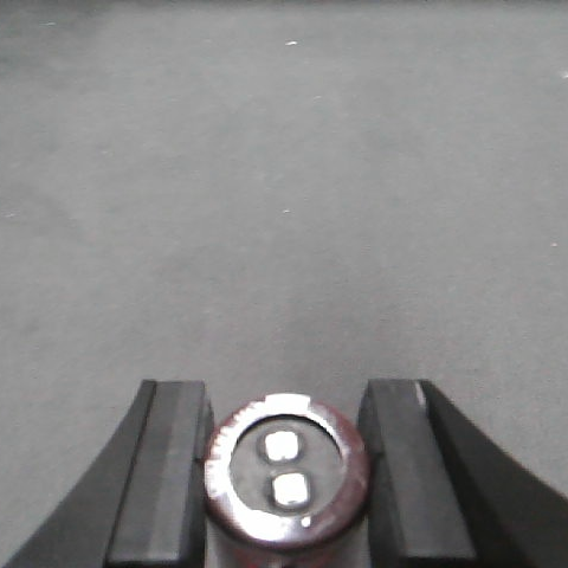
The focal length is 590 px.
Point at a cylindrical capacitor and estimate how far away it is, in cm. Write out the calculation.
Pixel: (286, 468)
Edges: (205, 481), (368, 481)
Span in pixels = 368 - 205 = 163 px
Actual span ≈ 2.6 cm
Distance from the camera = focal length × actual span / span in pixels = 590 × 2.6 / 163 = 9.4 cm
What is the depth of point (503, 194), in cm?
54.9
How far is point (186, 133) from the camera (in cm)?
61.9
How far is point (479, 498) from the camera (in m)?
0.078
